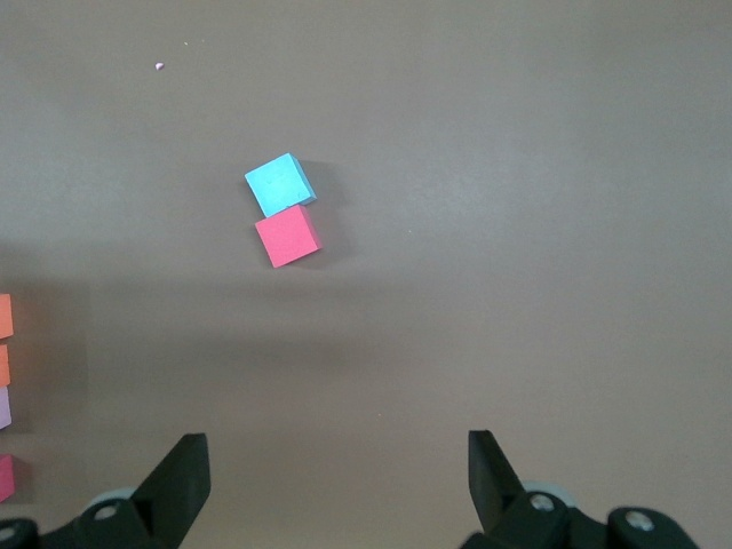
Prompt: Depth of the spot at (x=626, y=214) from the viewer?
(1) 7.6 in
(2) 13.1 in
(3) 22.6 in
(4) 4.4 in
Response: 3

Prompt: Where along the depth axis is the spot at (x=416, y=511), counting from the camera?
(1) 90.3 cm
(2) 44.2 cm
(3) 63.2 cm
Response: 3

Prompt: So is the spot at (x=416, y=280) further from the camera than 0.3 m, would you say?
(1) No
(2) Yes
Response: 2

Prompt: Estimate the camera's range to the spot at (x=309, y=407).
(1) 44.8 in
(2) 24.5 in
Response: 2

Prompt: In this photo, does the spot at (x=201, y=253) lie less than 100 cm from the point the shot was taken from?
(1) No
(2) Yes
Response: 2

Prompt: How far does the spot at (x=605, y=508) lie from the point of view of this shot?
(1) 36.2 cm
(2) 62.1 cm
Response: 2

